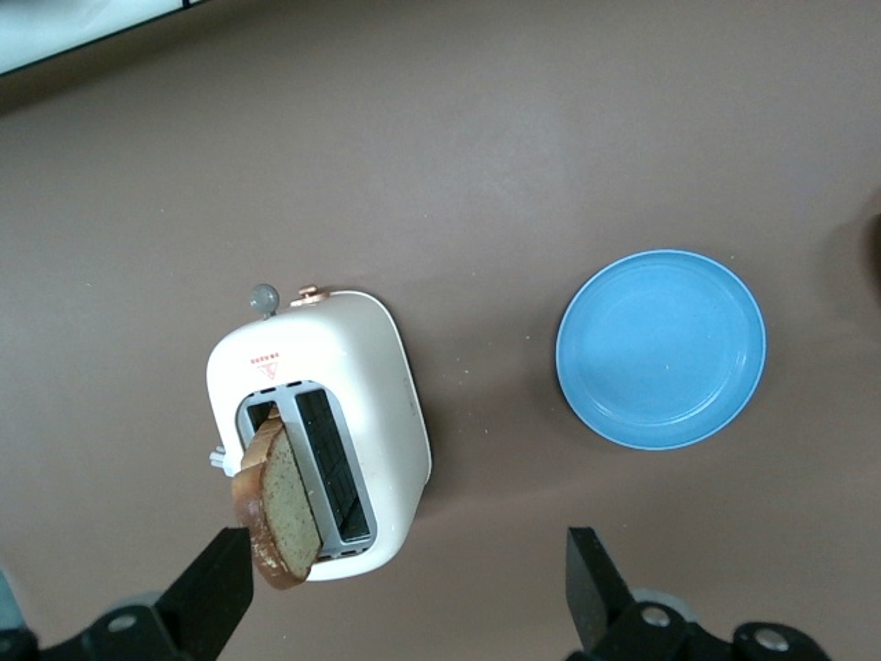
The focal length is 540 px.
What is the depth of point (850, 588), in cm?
56.6
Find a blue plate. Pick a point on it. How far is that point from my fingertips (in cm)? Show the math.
Where the fingertips would meet: pixel (411, 538), depth ≈ 16.4 cm
Blue plate: pixel (662, 333), depth ≈ 53.0 cm
Forward = object depth − fingertip depth = 53.0 − 16.4 = 36.6 cm
Right of the fingertips ≈ 22.7 cm
Down from the fingertips ≈ -6.5 cm
Straight-line distance = √(forward² + right² + down²) = √(36.6² + 22.7² + (-6.5)²) = 43.6 cm
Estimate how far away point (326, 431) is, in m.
0.43
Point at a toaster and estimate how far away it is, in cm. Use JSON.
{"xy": [325, 361], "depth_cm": 40.6}
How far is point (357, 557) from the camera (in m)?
0.43
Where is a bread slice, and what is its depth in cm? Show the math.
Location: (273, 508)
Opposite edges: (251, 444), (297, 582)
Size in pixels = √((297 − 251)² + (582 − 444)²) = 145 px
Physical size ≈ 10.4 cm
Distance from the camera = focal length × physical size / size in pixels = 540 × 10.4 / 145 = 38.7 cm
